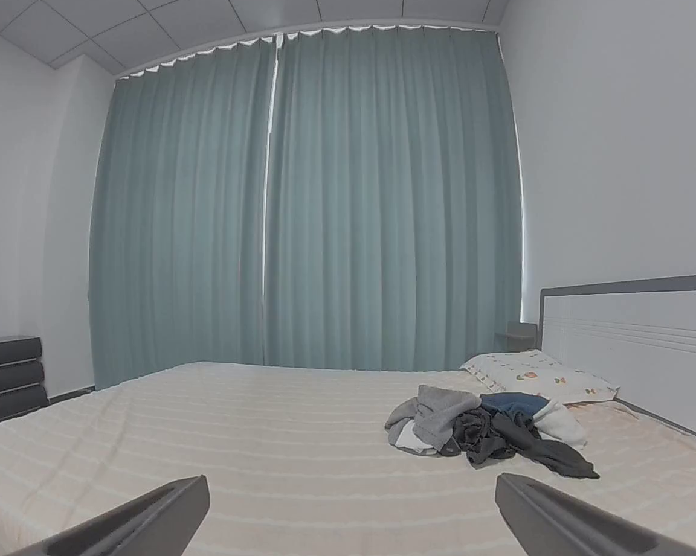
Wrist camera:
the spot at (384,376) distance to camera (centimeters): 150.3
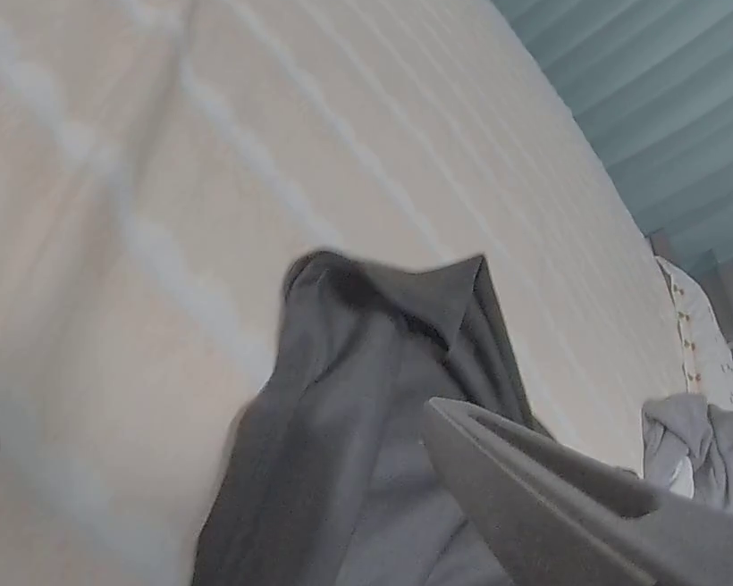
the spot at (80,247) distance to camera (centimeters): 12.1
